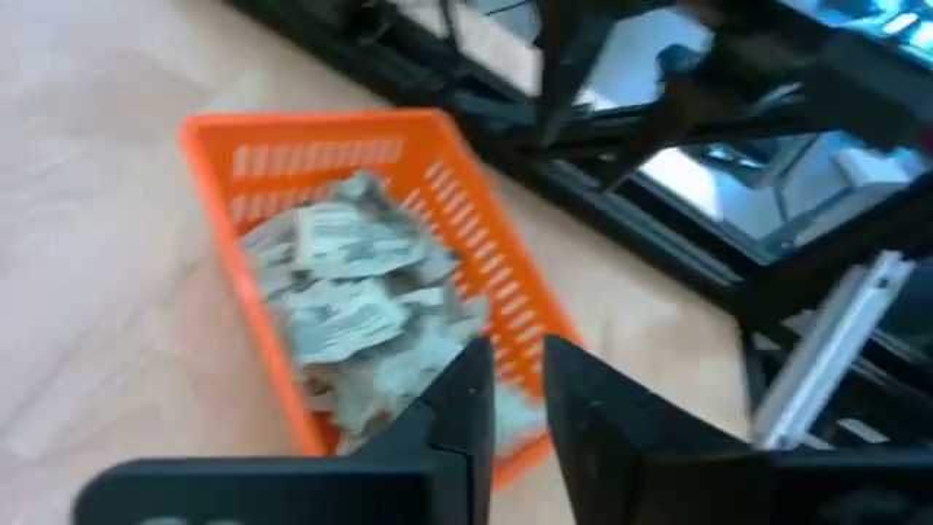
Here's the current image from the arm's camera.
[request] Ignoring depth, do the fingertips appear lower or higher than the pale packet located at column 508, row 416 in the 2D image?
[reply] Higher.
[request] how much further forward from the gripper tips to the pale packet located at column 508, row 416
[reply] ~53 mm.
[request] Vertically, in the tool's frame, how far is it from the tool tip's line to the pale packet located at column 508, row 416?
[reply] Down 59 mm.
